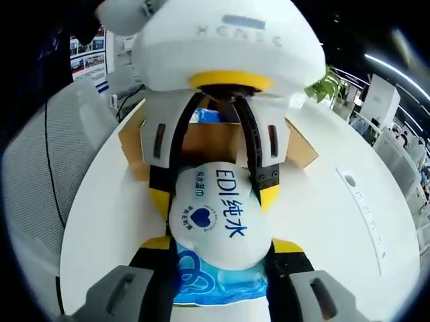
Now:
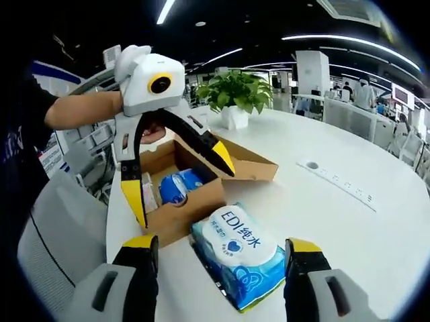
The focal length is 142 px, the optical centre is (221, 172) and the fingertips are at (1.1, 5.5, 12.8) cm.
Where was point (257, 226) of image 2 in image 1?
[256, 209]
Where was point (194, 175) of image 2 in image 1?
[217, 117]
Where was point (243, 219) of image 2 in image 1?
[242, 189]
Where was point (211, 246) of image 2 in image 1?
[174, 199]
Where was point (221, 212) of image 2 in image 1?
[219, 166]
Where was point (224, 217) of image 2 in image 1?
[218, 173]
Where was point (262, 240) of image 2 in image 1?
[248, 233]
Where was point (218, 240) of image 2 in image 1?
[187, 197]
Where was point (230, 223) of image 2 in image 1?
[220, 184]
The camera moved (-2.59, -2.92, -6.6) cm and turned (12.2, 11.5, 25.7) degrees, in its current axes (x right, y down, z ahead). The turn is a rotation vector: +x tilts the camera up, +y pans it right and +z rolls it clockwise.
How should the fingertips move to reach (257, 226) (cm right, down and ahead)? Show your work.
Match in image 1: (256, 209)
Lens distortion: too large to triangulate
Depth: about 17.6 cm
Right of the camera: about 4.8 cm
Down from the camera: about 7.2 cm
Offset = (right, down, depth) - fingertips = (4.8, 7.2, 17.6) - (1.1, 5.5, 12.8) = (3.7, 1.7, 4.8) cm
Would the fingertips close on that exact spot? no
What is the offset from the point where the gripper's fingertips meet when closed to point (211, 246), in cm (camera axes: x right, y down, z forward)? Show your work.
Match in image 1: (174, 199)
Lens distortion: small
Corrected for the turn = (174, 199) rotated by (-12.2, -11.5, -25.7) degrees = (162, 264)
Parallax in x = 162 - 211 = -49 px
Pixels from centre = 162 - 221 = -59 px
Depth = (focal length * move right - pixels from centre * move ahead) / parallax = (142 * (-2.59) - (-59) * (-6.6)) / (-49) = (-367.78 - 389.4) / (-49) = -757.18 / (-49) = 15.5 cm
Right of the camera: about -1.2 cm
Down from the camera: about 9.0 cm
Offset = (right, down, depth) - fingertips = (-1.2, 9.0, 15.5) - (1.1, 5.5, 12.8) = (-2.3, 3.5, 2.7) cm
Would the fingertips close on that exact spot? no
